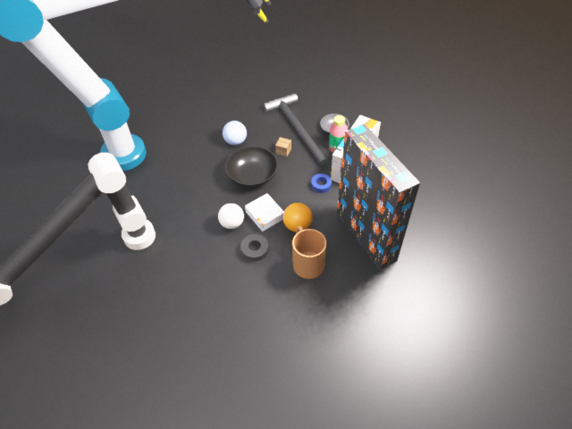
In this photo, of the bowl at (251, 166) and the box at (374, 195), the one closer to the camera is the box.
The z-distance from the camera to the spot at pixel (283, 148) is 1.48 meters.
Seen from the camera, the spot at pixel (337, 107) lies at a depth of 1.63 meters.
